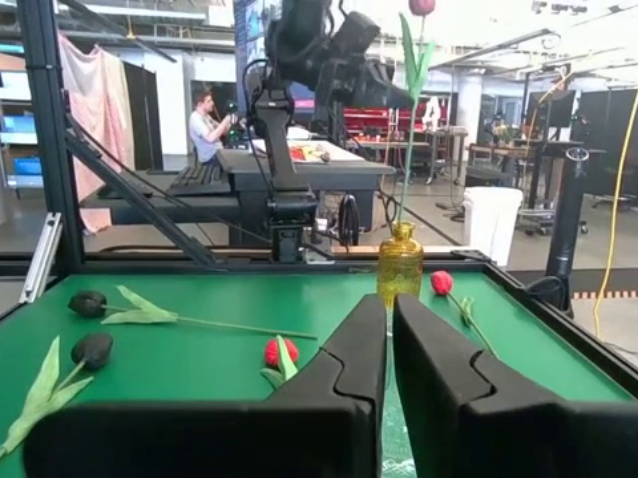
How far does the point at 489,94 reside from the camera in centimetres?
481.6

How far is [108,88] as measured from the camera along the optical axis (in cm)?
395.9

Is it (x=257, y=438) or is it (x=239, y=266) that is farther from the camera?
(x=239, y=266)

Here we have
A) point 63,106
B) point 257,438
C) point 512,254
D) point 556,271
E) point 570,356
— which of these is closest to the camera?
point 257,438

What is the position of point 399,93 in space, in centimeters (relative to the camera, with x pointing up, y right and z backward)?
(19.3, 10.8, -56.5)

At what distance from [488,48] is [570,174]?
2861 mm

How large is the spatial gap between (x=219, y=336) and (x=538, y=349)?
1.296ft

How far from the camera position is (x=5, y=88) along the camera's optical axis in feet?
14.586

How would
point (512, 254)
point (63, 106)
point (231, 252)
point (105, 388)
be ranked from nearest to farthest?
point (105, 388) < point (63, 106) < point (231, 252) < point (512, 254)

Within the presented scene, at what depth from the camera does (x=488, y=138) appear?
486.5cm

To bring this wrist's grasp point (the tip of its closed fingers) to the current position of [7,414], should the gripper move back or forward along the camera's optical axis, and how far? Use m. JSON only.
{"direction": "forward", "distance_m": 0.289}

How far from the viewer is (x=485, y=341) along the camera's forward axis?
52.9 centimetres

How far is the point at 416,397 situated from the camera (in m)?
0.079

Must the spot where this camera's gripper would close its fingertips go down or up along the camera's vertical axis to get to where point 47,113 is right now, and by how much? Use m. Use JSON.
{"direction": "up", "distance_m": 0.208}

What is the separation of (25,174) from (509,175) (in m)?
5.316

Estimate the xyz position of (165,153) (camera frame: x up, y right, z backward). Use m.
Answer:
(0.945, -1.680, -4.866)

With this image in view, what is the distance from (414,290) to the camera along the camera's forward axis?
60.1cm

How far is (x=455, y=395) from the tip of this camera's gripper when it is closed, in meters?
0.049

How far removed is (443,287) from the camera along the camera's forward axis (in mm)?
660

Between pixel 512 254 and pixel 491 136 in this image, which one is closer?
pixel 512 254

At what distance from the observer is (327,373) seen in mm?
65

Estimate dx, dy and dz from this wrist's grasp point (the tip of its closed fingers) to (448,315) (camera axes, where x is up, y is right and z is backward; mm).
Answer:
(-90, 167, -492)

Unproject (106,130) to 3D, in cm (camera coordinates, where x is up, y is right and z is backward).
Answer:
(95.6, -186.1, -391.8)

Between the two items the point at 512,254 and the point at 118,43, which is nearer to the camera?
the point at 512,254

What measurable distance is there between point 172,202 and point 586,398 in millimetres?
927

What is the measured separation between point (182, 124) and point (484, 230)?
3356mm

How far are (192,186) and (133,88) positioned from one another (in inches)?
157.34
